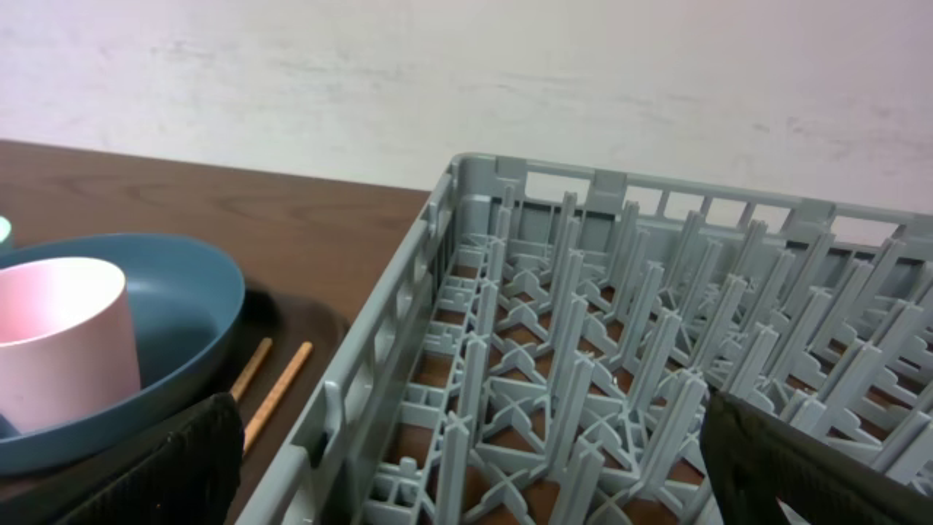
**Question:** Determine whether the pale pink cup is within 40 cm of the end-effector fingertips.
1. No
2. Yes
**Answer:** 2

